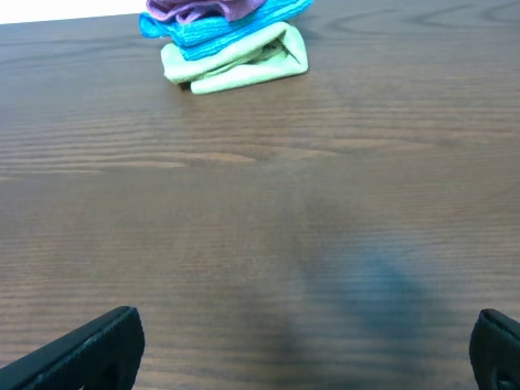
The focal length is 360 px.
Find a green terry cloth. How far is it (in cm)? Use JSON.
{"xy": [267, 56], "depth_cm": 39.1}
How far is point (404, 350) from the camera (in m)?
0.205
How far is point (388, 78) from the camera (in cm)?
38.6
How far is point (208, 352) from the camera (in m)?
0.212
